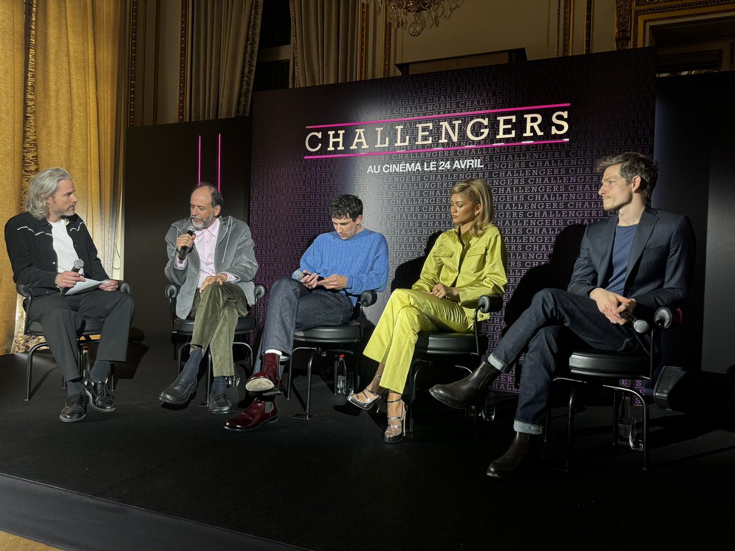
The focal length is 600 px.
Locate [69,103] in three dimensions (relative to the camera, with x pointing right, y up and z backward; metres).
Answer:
(-2.61, 1.51, -5.30)

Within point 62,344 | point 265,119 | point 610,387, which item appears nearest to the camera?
point 610,387

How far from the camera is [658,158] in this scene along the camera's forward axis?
12.5 ft

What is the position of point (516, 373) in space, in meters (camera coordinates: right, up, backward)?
(0.94, -0.62, -3.81)

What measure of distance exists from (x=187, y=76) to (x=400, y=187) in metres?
3.35

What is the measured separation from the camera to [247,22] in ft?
19.7

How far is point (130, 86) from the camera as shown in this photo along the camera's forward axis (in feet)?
20.5

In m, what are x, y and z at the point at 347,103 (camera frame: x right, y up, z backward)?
(-0.14, 1.24, -4.34)

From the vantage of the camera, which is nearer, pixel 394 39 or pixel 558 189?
pixel 558 189

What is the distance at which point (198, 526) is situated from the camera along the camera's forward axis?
1.88m

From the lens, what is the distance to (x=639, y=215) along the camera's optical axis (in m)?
2.69

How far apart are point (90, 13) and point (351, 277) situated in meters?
3.94

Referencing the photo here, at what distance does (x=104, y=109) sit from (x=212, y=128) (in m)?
1.19

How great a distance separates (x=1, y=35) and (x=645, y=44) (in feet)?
16.8

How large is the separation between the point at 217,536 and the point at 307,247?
2808mm

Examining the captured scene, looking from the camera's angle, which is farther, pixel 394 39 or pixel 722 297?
pixel 394 39

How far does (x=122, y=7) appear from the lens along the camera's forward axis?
5.96 metres

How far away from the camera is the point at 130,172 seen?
5.79 metres

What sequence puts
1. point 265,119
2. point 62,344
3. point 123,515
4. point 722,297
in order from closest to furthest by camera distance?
point 123,515, point 62,344, point 722,297, point 265,119

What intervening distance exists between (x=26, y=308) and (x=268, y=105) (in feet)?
7.49

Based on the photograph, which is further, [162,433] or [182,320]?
[182,320]

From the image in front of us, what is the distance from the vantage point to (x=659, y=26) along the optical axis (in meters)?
5.02

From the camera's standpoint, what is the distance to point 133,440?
106 inches
